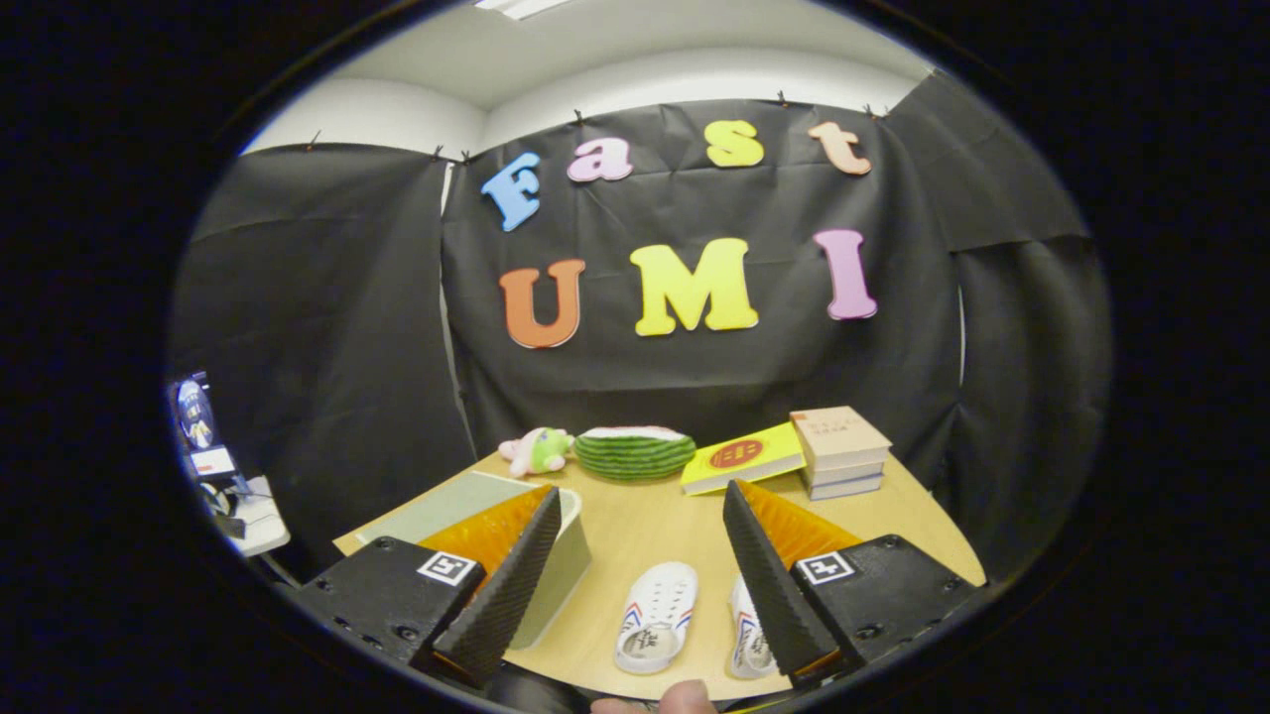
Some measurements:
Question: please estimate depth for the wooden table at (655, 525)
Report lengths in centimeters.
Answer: About 55.9 centimeters.

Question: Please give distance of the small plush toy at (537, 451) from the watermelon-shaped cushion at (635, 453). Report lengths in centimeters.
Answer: About 27.3 centimeters.

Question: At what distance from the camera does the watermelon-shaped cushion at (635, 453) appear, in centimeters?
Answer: About 71.5 centimeters.

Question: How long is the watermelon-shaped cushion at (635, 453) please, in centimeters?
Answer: About 29.3 centimeters.

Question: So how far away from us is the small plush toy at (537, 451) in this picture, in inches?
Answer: About 31.3 inches.

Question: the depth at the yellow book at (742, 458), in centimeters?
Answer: About 66.3 centimeters.

